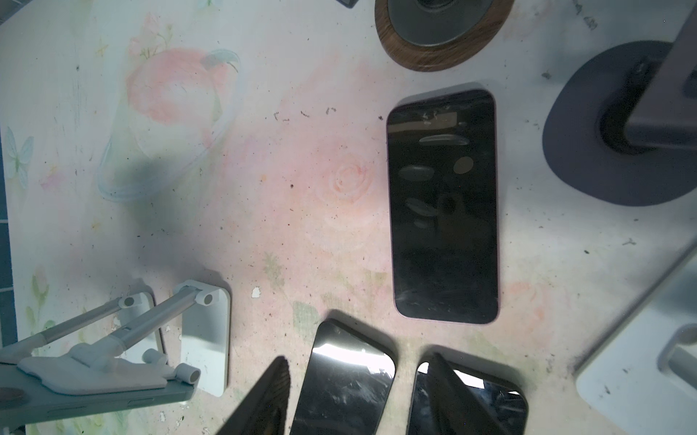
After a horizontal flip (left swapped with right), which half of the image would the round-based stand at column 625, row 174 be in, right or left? left
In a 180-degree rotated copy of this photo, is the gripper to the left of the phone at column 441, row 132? no
